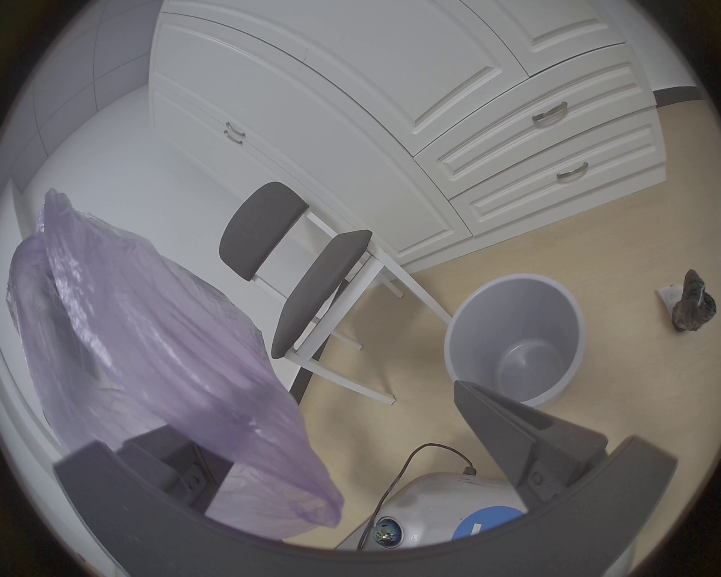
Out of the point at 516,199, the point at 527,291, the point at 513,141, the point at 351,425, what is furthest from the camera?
the point at 351,425

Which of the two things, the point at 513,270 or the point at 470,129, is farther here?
the point at 513,270

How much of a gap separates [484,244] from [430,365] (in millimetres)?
501

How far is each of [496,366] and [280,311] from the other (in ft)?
3.447

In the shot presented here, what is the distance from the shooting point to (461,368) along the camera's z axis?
1.017 ft

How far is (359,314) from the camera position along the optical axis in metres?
1.166

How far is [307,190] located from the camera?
75.4 centimetres

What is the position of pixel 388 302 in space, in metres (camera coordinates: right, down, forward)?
(0.146, 0.069, 1.005)

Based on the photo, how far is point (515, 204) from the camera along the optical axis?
489 millimetres

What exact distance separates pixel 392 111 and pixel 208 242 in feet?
3.410

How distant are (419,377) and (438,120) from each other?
77.3 cm

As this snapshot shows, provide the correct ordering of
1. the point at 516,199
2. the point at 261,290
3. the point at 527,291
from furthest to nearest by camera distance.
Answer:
the point at 261,290, the point at 516,199, the point at 527,291

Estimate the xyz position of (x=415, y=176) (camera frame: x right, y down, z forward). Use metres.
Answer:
(0.177, -0.365, 0.562)

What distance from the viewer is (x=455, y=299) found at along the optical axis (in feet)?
2.217

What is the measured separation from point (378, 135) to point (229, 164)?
75.4 cm

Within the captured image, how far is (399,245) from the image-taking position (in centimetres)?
85.0

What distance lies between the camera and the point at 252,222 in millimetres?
658

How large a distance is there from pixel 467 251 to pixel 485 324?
471mm

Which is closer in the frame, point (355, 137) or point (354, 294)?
point (354, 294)

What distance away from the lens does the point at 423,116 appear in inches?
15.82

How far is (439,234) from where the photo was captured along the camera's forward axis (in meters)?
0.720

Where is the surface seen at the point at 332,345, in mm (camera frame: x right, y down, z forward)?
(-179, 355, 1204)
